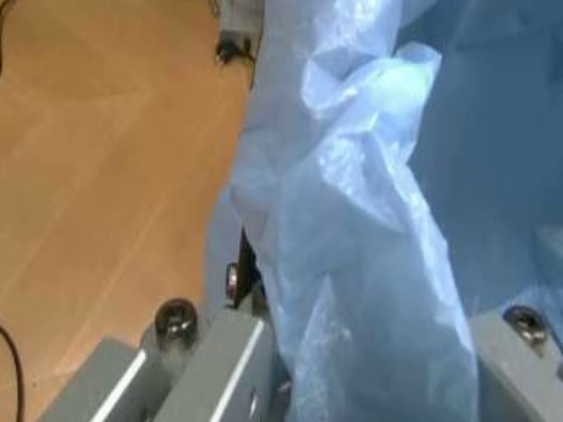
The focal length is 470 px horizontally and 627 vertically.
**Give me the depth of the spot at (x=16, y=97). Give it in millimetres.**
About 913 mm.

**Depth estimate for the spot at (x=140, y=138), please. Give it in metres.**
About 0.927 m.

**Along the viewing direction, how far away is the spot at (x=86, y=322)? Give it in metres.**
About 0.806 m.

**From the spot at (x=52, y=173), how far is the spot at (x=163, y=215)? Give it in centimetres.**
About 21.5 cm.

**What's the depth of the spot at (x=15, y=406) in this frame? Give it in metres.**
About 0.749 m.

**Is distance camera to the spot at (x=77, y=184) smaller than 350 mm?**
No.

